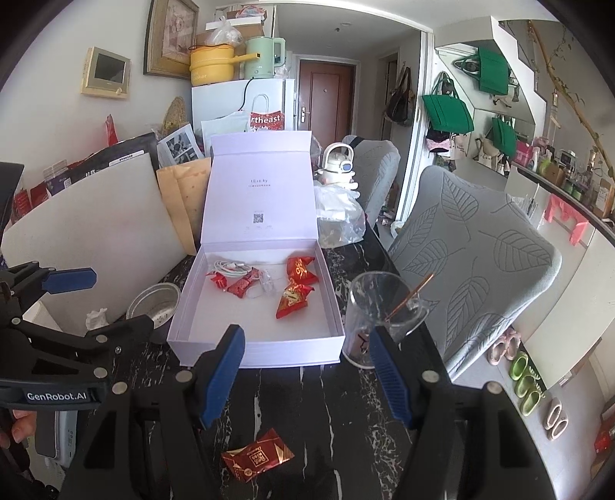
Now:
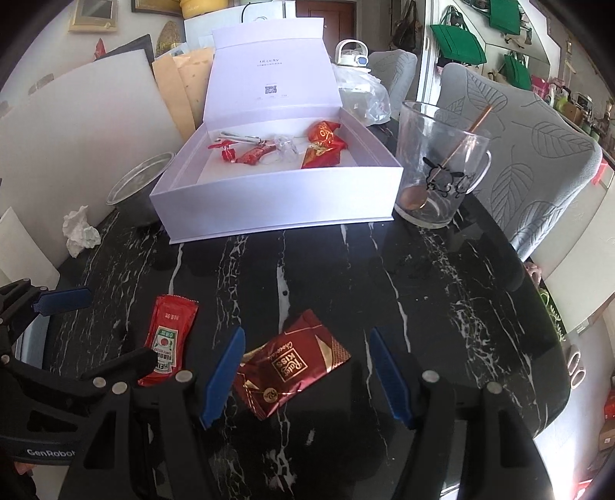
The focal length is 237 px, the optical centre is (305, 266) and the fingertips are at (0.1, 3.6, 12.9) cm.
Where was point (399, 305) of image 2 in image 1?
[330, 427]
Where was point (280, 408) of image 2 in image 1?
[253, 479]
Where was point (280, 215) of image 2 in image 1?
[258, 361]
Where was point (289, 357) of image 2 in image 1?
[258, 454]
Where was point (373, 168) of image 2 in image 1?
[322, 339]
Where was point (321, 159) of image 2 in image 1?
[292, 307]
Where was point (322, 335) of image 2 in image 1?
[278, 443]
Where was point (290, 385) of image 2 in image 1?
[259, 468]
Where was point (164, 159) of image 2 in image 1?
[170, 288]
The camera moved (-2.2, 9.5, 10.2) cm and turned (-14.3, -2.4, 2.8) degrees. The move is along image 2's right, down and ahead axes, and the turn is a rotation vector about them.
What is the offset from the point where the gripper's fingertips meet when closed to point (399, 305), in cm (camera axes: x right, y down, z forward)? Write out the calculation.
In image 1: (330, 427)
Lens distortion: significant, but it mostly cancels in the depth
With the camera's turn undone = (330, 427) rotated by (14.3, 2.4, -2.8) degrees = (342, 351)
Shift in x = 342 − 399 = -57 px
Pixels from centre = 342 − 305 = 37 px
Depth = (focal length × move right − pixels from centre × move ahead) ÷ shift = (237 × (-2.2) − 37 × 10.2) ÷ (-57) = (-521.4 − 377.4) ÷ (-57) = -898.8 ÷ (-57) = 15.8 cm
Right of the camera ≈ 6.7 cm
Down from the camera ≈ 2.8 cm
From the fingertips = (right, down, depth) − fingertips = (6.7, 2.8, 15.8) − (0.1, 3.6, 12.9) = (6.6, -0.8, 2.9) cm
If I closed now, would that point be between the fingertips? no
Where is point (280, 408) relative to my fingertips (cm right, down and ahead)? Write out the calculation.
In image 1: (253, 479)
Lens distortion: too large to triangulate
Depth ≈ 12.2 cm
Right of the camera ≈ -1.5 cm
Down from the camera ≈ 8.4 cm
From the fingertips = (right, down, depth) − fingertips = (-1.5, 8.4, 12.2) − (0.1, 3.6, 12.9) = (-1.6, 4.8, -0.7) cm
If I closed now, would that point be between the fingertips? no
